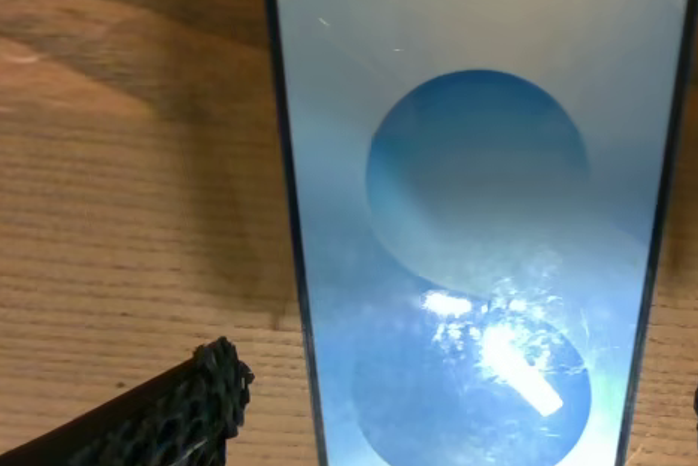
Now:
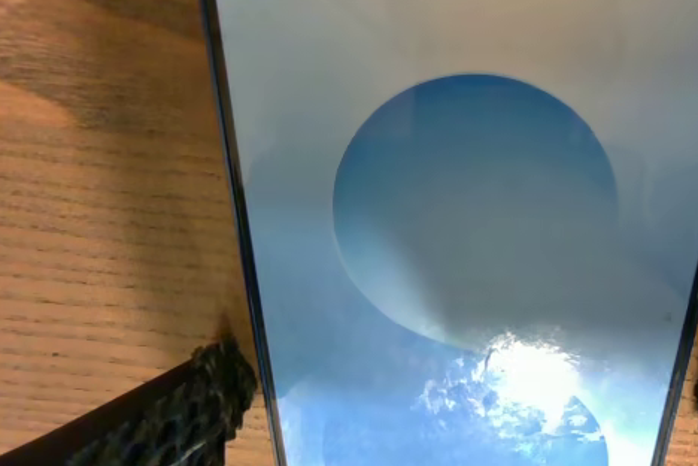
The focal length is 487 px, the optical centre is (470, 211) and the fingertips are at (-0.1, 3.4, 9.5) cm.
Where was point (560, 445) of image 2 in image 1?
[550, 378]
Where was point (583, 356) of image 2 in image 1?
[566, 300]
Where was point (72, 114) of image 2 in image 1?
[153, 109]
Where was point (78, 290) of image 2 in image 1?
[147, 257]
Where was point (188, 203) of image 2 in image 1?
[242, 182]
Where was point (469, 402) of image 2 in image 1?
[474, 341]
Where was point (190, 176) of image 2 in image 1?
[245, 159]
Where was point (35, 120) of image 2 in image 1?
[123, 114]
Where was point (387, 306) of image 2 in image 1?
[405, 260]
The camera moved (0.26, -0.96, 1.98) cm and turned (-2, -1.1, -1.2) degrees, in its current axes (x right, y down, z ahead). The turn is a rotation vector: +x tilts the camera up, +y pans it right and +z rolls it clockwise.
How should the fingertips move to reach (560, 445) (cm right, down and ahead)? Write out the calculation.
In image 1: (550, 378)
Lens distortion: small
Without the rotation = (550, 378) rotated by (2, 1.1, 1.2) degrees = (555, 361)
Disparity in y = 361 - 445 = -84 px
Pixels from centre = 361 - 211 = 150 px
Depth = (focal length * move down - pixels from centre * move ahead) / disparity = (487 * (-0.96) - 150 * 1.98) / (-84) = (-467.52 - 297) / (-84) = -764.52 / (-84) = 9.1 cm
Right of the camera = (x - centre x) * depth / focal length = (560 - 470) * 9.1 / 487 = 1.7 cm
Down from the camera = (y - centre y) * depth / focal length = (445 - 211) * 9.1 / 487 = 4.4 cm
From the fingertips = (right, down, depth) - fingertips = (1.7, 4.4, 9.1) - (-0.1, 3.4, 9.5) = (1.8, 1.0, -0.4) cm
Between the fingers? yes
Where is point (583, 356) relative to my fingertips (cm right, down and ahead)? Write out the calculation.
In image 1: (566, 300)
Lens distortion: small
Without the rotation = (566, 300) rotated by (2, 1.1, 1.2) degrees = (573, 285)
Disparity in y = 285 - 356 = -71 px
Pixels from centre = 285 - 211 = 74 px
Depth = (focal length * move down - pixels from centre * move ahead) / disparity = (487 * (-0.96) - 74 * 1.98) / (-71) = (-467.52 - 146.52) / (-71) = -614.04 / (-71) = 8.6 cm
Right of the camera = (x - centre x) * depth / focal length = (583 - 470) * 8.6 / 487 = 2.0 cm
Down from the camera = (y - centre y) * depth / focal length = (356 - 211) * 8.6 / 487 = 2.6 cm
From the fingertips = (right, down, depth) - fingertips = (2.0, 2.6, 8.6) - (-0.1, 3.4, 9.5) = (2.1, -0.8, -0.9) cm
Between the fingers? maybe
